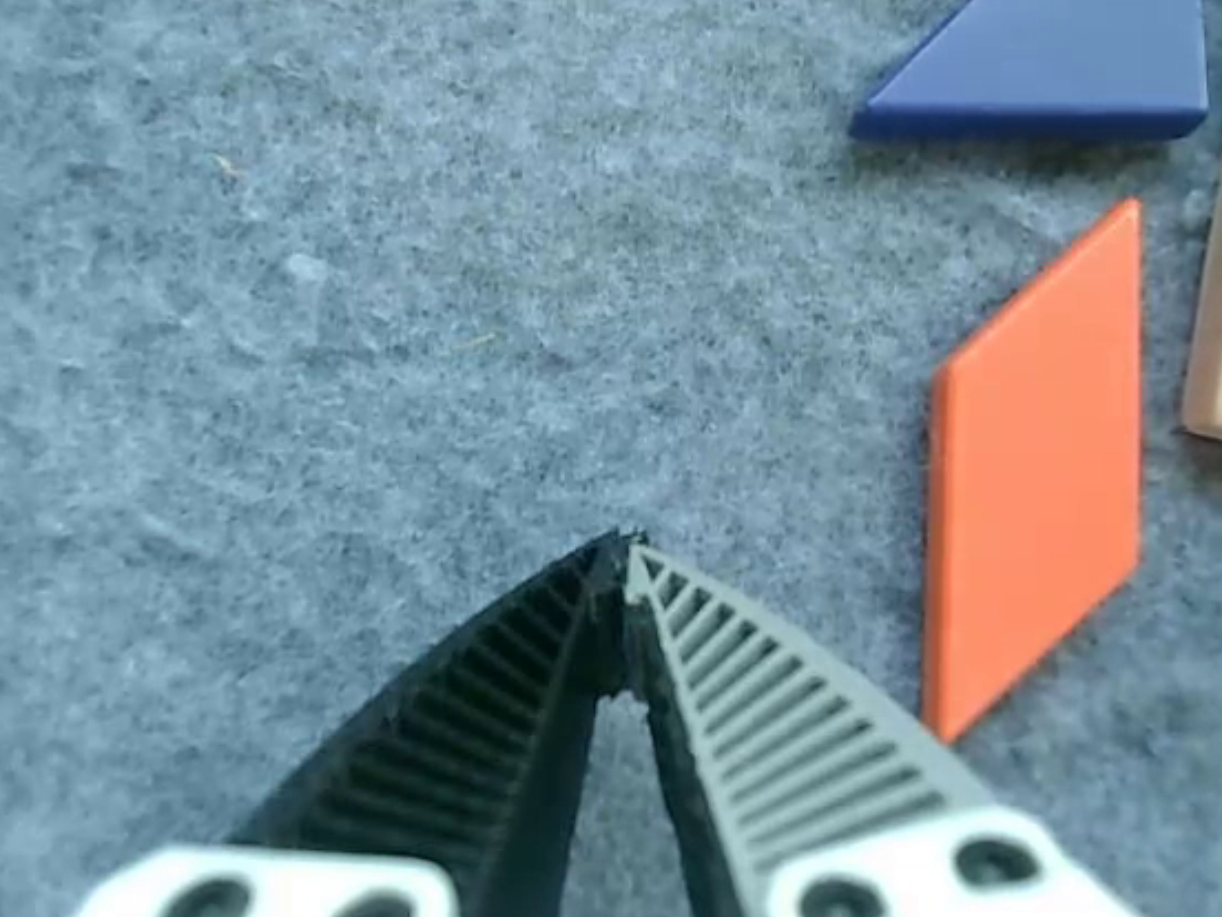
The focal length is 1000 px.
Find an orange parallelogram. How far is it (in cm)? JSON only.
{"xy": [1037, 470], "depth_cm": 12.7}
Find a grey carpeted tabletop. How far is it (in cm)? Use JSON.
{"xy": [304, 218], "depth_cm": 13.8}
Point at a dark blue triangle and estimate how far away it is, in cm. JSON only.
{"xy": [1081, 32], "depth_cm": 13.1}
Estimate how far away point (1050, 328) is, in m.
0.129
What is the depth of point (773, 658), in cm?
10.0
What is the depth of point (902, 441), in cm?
13.6
